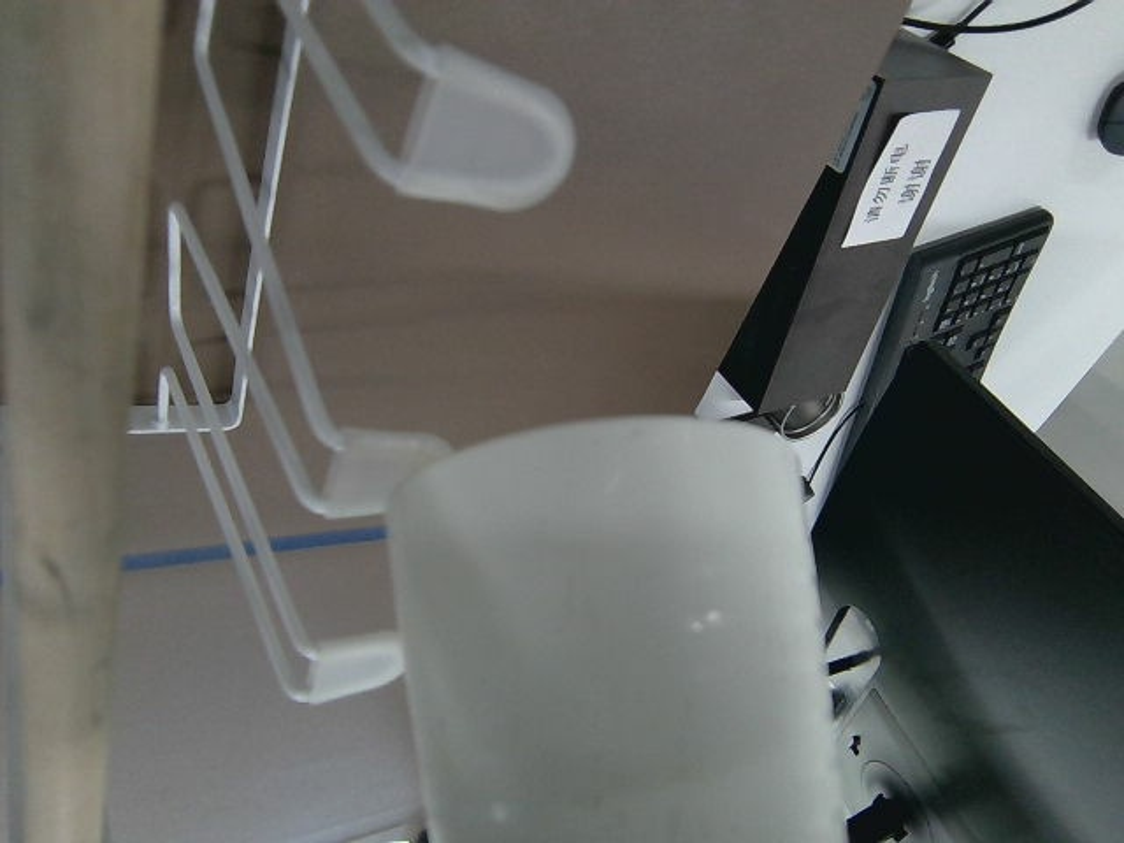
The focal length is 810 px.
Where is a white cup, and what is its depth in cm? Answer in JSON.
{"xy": [606, 578], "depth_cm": 11.4}
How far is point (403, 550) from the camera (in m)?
0.13
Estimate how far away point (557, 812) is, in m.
0.11
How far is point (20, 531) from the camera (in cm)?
10.5
